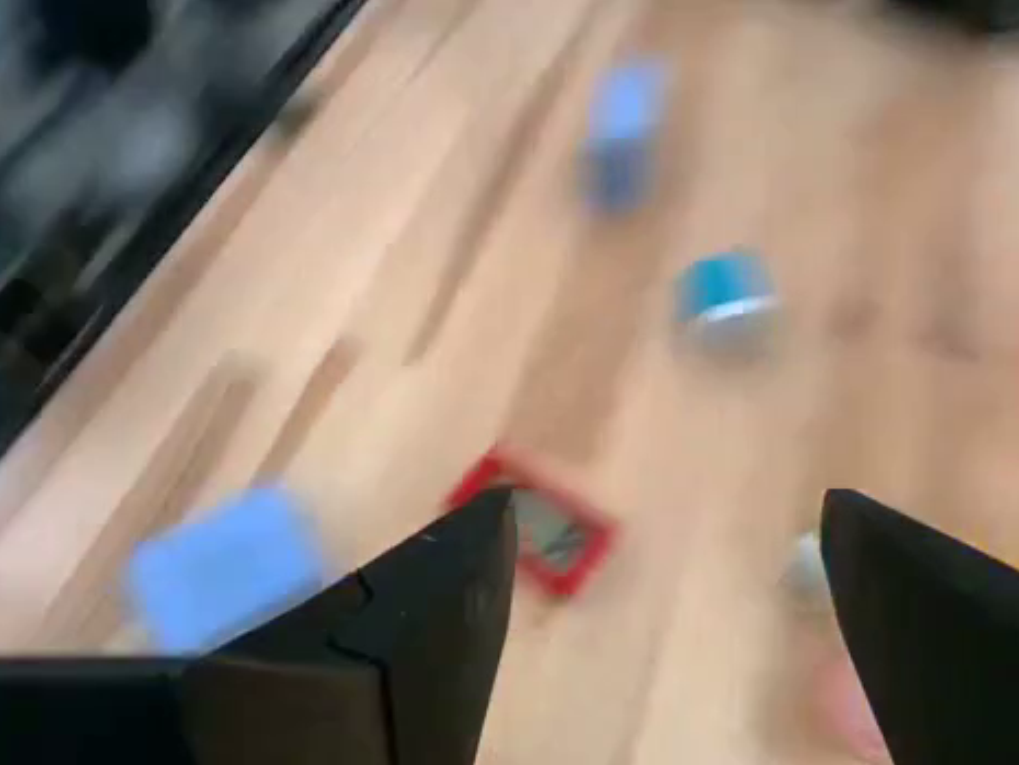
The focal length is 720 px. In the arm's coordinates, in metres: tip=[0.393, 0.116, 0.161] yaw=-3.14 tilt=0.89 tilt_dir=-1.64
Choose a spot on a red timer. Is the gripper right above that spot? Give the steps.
Red timer: pixel (566, 531)
Where the gripper would land: (594, 688)
Error right in the picture: about -0.013 m
Error up in the picture: about 0.056 m
Picture right, in the arm's axes = (cos(yaw), sin(yaw)) = (cos(-3.14), sin(-3.14)) = (-1.000, -0.002)
Picture up, in the arm's axes = (-sin(yaw), cos(yaw)) = (0.002, -1.000)
Move = error right * picture right + error up * picture up = -0.013 * (-1.000, -0.002) + 0.056 * (0.002, -1.000) = (0.013, -0.056) m
New position = tip + move = (0.393, 0.116) + (0.013, -0.056) = (0.406, 0.060) m
Distance to move = sqrt(0.013^2 + (-0.056)^2) = 0.057 m
Lined up (within 0.02 m)? 0.057 >= 0.02, so no
